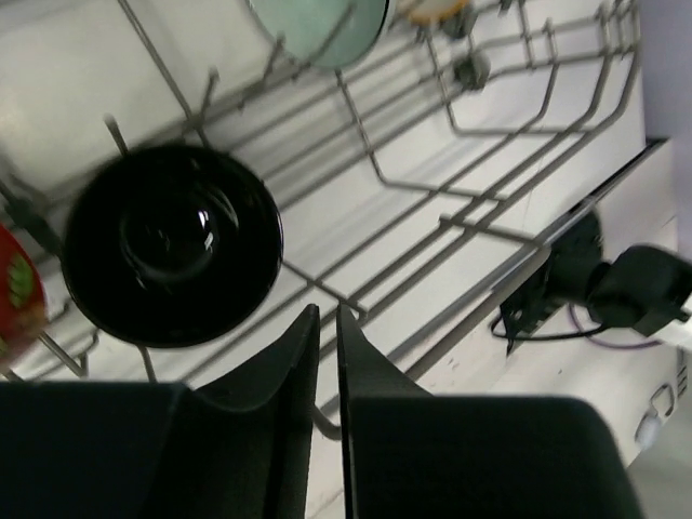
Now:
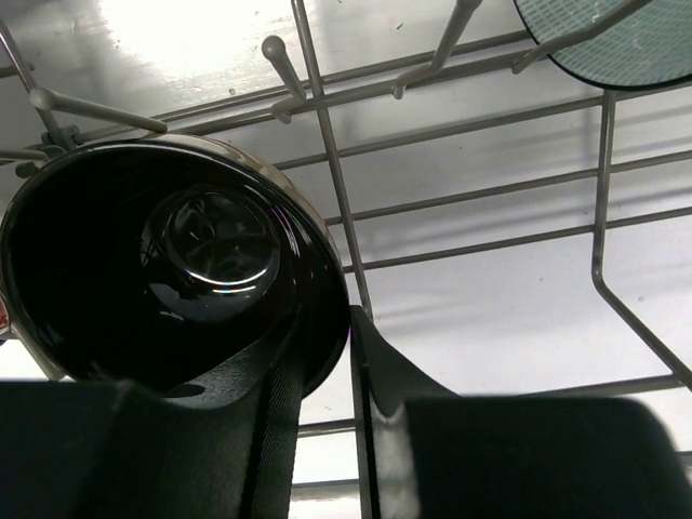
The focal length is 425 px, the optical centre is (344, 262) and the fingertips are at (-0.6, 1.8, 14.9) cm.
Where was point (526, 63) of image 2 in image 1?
[297, 77]
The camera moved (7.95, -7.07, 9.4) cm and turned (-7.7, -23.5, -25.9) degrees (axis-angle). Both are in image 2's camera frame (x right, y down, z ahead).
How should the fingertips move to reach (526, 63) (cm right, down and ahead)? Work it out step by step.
Same point in image 1: (297, 77)
Lens distortion: small
With the camera's turn undone = (297, 77) rotated by (7.7, 23.5, 25.9) degrees = (590, 26)
Shift in x = 590 - 526 = 64 px
Pixels from centre = 590 - 344 = 246 px
Depth = (focal length × move right - pixels from centre × move ahead) / shift = (425 × 7.95 - 246 × 9.4) / 64 = (3378.75 - 2312.4) / 64 = 1066.35 / 64 = 16.7 cm
Right of the camera = (x - centre x) × depth / focal length = (526 - 344) × 16.7 / 425 = 7.2 cm
Down from the camera = (y - centre y) × depth / focal length = (63 - 262) × 16.7 / 425 = -7.8 cm
Offset = (right, down, depth) - fingertips = (7.2, -7.8, 16.7) - (-0.6, 1.8, 14.9) = (7.8, -9.6, 1.8) cm
Would the fingertips close on that exact spot? no
